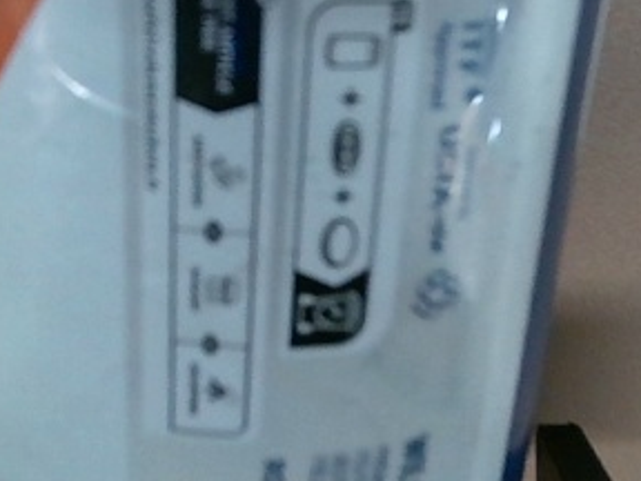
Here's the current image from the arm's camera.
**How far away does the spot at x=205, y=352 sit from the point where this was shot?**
8.4 cm from the camera.

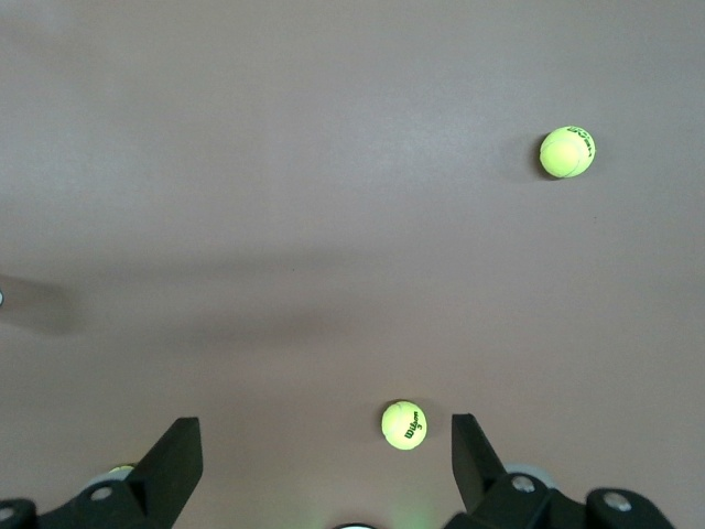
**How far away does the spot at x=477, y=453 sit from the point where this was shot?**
12.1 cm from the camera.

